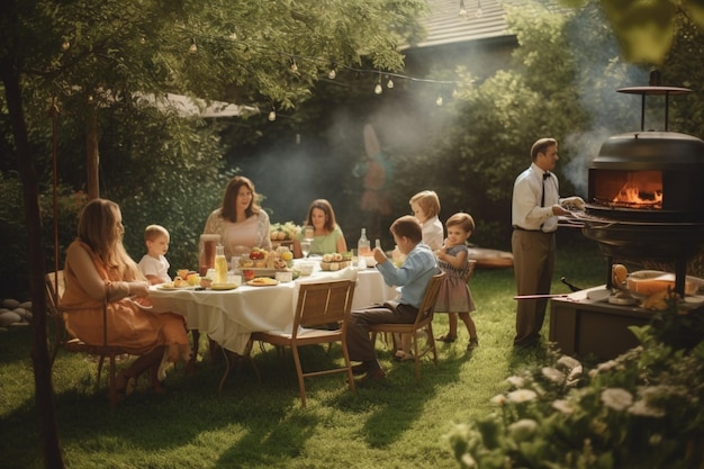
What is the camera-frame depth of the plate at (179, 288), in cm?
677.7
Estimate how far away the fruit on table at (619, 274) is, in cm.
657.0
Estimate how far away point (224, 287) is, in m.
6.76
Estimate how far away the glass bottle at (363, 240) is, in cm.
814.1
